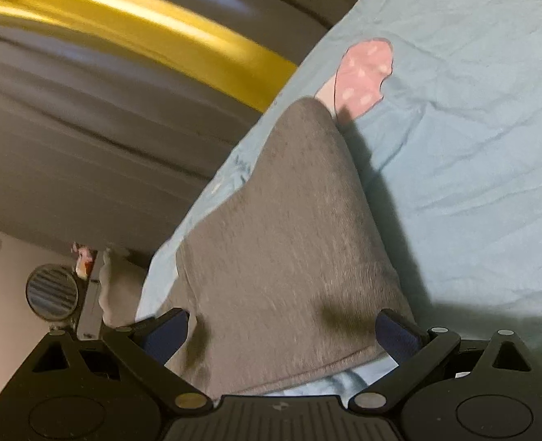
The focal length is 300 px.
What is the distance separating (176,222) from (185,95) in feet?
2.648

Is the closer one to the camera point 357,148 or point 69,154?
point 357,148

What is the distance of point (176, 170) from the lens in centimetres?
152.2

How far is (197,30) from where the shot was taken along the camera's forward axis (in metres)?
1.025

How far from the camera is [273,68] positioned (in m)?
1.172

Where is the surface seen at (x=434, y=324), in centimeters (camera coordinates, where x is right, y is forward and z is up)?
(9.8, 15.7, -6.1)

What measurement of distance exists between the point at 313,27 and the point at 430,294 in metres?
1.192

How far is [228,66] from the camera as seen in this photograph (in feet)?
3.785

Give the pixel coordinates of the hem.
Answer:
(318, 372)

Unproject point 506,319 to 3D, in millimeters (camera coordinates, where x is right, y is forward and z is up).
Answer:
(121, 117, -49)

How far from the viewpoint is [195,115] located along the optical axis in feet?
4.307

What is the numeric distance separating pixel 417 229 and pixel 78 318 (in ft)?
7.588

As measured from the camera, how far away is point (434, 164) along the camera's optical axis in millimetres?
197

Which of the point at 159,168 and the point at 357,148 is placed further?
the point at 159,168

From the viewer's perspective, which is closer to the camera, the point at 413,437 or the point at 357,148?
the point at 413,437

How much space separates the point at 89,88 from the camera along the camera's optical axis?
1132mm

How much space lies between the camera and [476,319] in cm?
13.4

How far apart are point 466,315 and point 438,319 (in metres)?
0.020
